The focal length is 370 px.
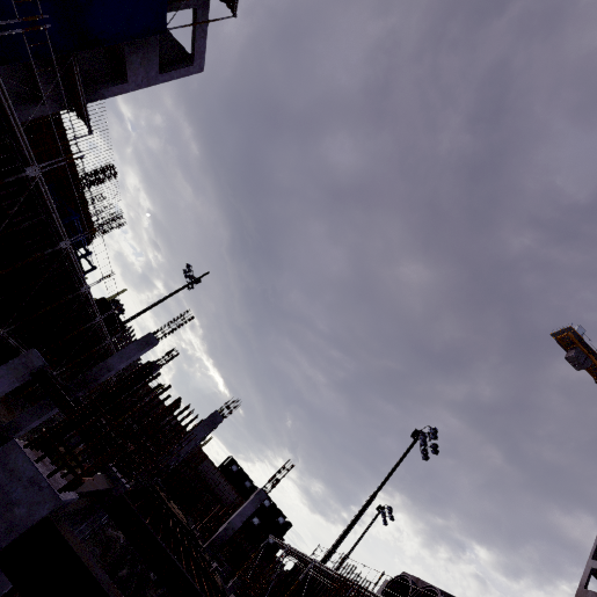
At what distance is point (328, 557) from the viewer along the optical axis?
66.1ft

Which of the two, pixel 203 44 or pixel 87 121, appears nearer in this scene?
pixel 87 121

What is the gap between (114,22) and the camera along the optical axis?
49.8 feet

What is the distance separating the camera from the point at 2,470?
8.83 feet

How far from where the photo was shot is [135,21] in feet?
51.5

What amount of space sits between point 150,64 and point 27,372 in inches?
641

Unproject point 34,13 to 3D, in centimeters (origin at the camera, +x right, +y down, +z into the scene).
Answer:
(-874, -937, 1316)

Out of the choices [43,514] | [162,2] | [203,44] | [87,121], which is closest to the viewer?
[43,514]

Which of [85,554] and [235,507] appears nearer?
[85,554]

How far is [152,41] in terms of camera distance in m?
18.9

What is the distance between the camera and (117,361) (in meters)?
17.2

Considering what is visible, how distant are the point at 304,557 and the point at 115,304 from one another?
34.2 metres

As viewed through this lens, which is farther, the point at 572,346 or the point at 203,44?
the point at 572,346

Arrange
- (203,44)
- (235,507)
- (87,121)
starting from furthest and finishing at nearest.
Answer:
(235,507) → (203,44) → (87,121)

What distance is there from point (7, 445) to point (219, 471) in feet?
156

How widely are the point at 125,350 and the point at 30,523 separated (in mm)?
16193

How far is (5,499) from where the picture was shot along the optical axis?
2.62m

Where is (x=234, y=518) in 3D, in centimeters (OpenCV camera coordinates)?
(-355, 1243, 2008)

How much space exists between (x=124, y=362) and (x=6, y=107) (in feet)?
35.5

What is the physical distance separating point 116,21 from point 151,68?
16.2 ft

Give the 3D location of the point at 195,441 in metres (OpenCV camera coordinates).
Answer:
(-4.71, 6.62, 16.70)

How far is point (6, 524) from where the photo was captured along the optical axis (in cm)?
256

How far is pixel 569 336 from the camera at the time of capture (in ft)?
168
